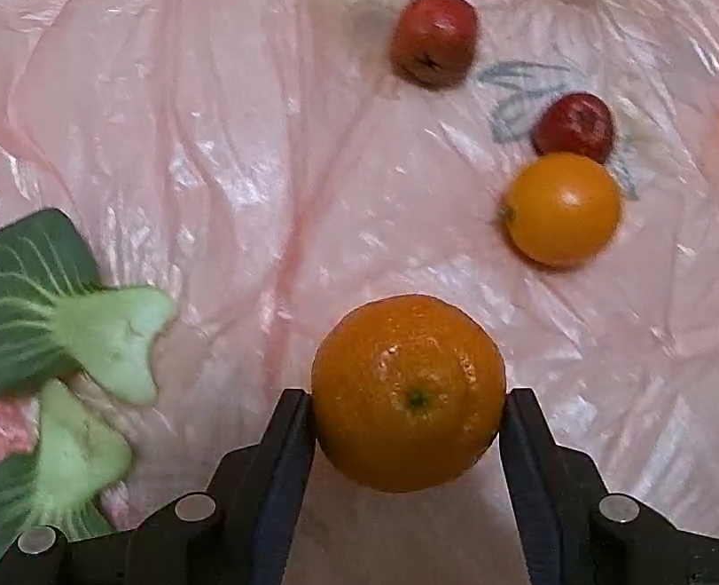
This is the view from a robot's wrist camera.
1. What's the z-distance of the spot at pixel (224,521) from the camera, in metres?
0.077 m
2. What is the true 3D distance from the spot at pixel (126,297) to the spot at pixel (107,494), in metres?
0.060 m
3. Who's closer to the camera, the spot at pixel (387,195) or the spot at pixel (107,494)?
the spot at pixel (107,494)
4. Can you tell how far the spot at pixel (126,297) is from the camera, in metres?
0.154 m
5. Quick one: depth of the spot at pixel (253,162), in metres?
0.176 m
